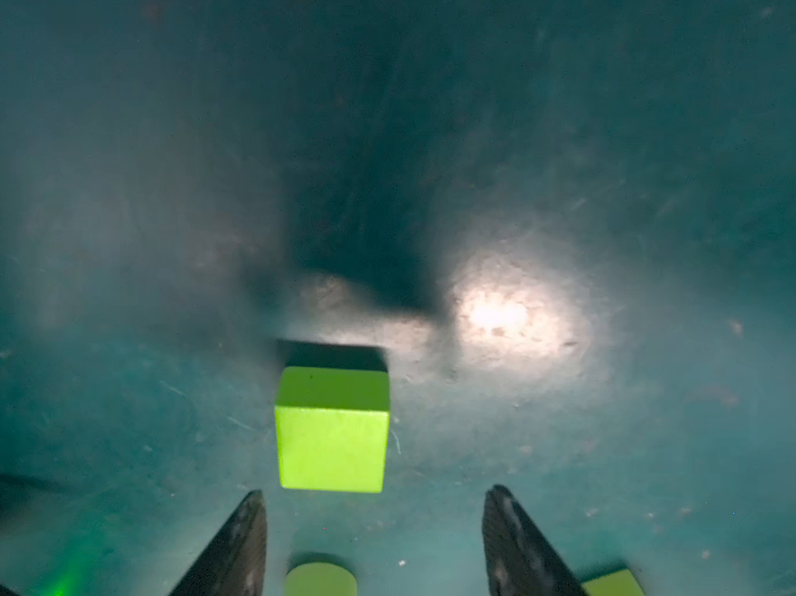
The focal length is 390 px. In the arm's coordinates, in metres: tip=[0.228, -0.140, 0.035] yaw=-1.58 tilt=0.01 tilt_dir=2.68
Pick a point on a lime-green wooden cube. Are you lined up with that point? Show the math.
Lime-green wooden cube: at (331, 428)
Spot straight below the gripper: (371, 455)
Offset right in the image ≈ -0.011 m
Offset up in the image ≈ 0.009 m
Image right, in the arm's axes = (cos(yaw), sin(yaw)) = (cos(-1.58), sin(-1.58)) = (-0.009, -1.000)
Image up, in the arm's axes = (-sin(yaw), cos(yaw)) = (1.000, -0.009)
Move = offset right · image right + offset up · image up = -0.011 · (-0.009, -1.000) + 0.009 · (1.000, -0.009) = (0.009, 0.011) m
New position = tip + move = (0.228, -0.140) + (0.009, 0.011) = (0.237, -0.129) m
Distance to move = √(0.009² + 0.011²) = 0.014 m
Lined up (within 0.02 m)? 0.014 < 0.02, so yes
